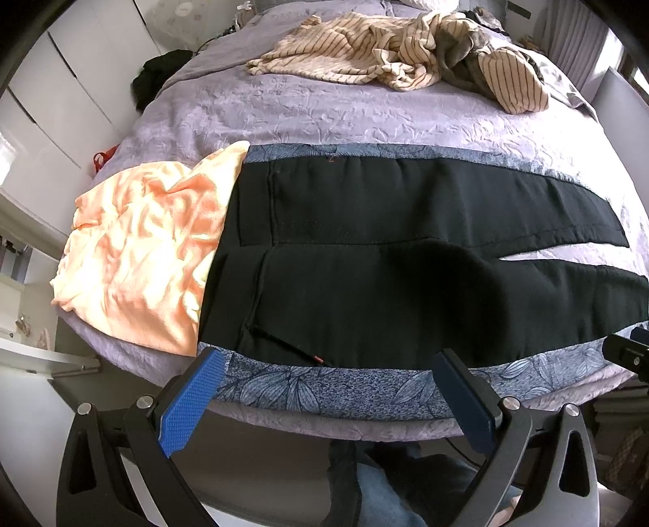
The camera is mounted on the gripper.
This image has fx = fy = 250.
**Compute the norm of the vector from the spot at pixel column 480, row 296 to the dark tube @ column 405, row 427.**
Not visible.

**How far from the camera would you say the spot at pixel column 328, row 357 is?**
Approx. 23.8 cm.

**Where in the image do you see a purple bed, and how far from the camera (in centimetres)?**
column 324, row 118, 38.6 cm

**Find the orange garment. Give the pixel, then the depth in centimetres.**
column 137, row 251, 32.1 cm

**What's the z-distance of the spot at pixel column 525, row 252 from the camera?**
Approx. 27.4 cm.

